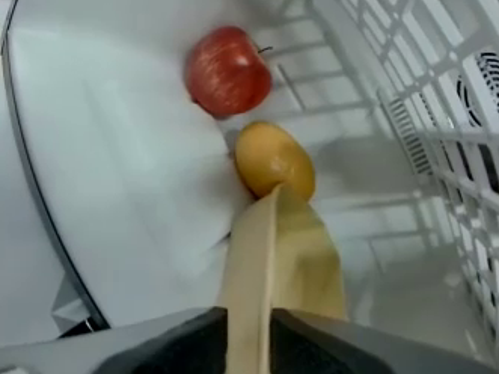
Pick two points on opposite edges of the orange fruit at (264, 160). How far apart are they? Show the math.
Actual size ≈ 7.3 cm
Edge pixels: (233, 158), (312, 163)
Size in the image = sqrt((312 - 233)^2 + (163 - 158)^2) = 79 px
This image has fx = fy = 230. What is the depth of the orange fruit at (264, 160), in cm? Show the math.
Distance = focal length * actual size / size in the image = 230 * 7.3 / 79 = 21.3 cm
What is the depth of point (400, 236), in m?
0.214
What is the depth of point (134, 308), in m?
0.102
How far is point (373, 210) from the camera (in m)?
0.221
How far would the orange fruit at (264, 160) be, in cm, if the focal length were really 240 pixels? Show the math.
Distance = focal length * actual size / size in the image = 240 * 7.3 / 79 = 22.2 cm
